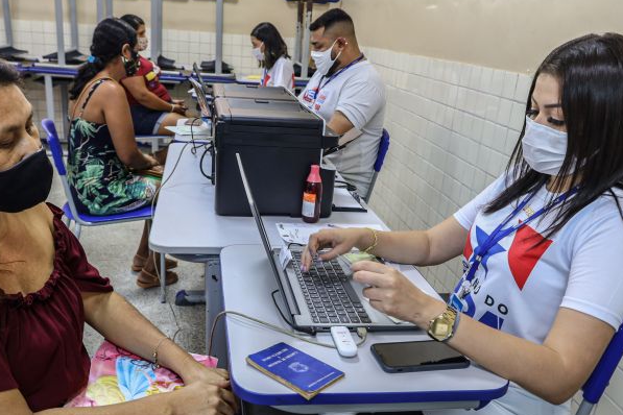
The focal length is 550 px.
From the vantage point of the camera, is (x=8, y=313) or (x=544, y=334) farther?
(x=544, y=334)

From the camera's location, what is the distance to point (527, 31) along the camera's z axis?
2.31 meters

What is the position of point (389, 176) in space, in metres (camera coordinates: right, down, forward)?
(0.55, -0.21, 3.88)

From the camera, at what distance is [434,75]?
316cm

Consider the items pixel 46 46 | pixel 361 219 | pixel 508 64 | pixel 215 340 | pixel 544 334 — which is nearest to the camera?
pixel 544 334

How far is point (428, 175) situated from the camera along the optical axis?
3206mm

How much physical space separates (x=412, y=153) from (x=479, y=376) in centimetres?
258

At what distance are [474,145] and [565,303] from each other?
1.74 meters

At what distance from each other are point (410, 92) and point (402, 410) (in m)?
2.82

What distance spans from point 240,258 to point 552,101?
2.63ft

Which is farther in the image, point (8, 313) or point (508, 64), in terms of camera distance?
point (508, 64)

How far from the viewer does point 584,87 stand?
3.63ft

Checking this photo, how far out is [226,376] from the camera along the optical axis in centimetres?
118

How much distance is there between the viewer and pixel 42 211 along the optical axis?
121 centimetres

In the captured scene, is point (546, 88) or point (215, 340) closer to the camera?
point (546, 88)

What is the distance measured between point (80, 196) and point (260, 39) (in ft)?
8.70

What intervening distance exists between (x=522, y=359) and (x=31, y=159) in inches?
37.8

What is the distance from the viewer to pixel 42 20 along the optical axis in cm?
544

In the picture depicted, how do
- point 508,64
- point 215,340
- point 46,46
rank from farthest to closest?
1. point 46,46
2. point 508,64
3. point 215,340

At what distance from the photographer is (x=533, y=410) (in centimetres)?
117

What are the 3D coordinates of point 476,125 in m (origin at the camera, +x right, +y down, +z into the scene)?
(0.78, -0.39, 2.66)

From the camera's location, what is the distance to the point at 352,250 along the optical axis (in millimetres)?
1483

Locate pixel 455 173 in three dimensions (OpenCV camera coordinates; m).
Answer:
(0.74, -0.17, 2.86)
